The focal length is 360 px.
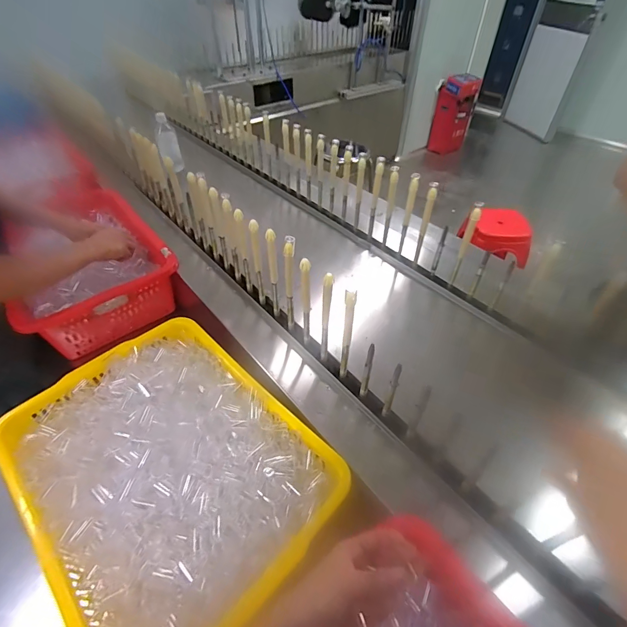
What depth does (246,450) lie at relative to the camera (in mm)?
554

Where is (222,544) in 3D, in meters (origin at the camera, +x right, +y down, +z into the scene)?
(-0.122, 0.309, 0.484)

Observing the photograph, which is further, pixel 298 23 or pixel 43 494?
pixel 298 23

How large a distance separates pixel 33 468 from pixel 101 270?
472 millimetres

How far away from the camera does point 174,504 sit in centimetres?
51.1

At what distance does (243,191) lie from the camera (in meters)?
1.261

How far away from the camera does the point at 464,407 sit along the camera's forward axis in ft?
2.375

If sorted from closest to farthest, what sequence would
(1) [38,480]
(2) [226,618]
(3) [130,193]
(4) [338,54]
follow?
(2) [226,618], (1) [38,480], (3) [130,193], (4) [338,54]

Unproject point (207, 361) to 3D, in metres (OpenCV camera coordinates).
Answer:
(-0.196, 0.089, 0.674)

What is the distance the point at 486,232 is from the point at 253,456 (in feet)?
5.140

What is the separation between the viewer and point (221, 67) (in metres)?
2.074

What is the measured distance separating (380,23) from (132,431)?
2717 mm

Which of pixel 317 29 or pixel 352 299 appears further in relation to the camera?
pixel 317 29

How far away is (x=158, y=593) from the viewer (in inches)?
18.26

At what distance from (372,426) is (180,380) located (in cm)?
33.8

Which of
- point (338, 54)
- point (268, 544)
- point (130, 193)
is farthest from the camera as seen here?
point (338, 54)

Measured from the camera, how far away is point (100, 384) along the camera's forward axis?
65.3 cm

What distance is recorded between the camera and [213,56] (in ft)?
6.588

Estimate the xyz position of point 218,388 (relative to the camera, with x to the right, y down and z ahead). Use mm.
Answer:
(-162, 129, 619)

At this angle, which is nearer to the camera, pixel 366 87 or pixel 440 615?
pixel 440 615

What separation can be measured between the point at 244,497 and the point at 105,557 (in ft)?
0.629

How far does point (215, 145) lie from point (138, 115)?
302 millimetres

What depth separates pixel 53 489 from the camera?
1.730 ft
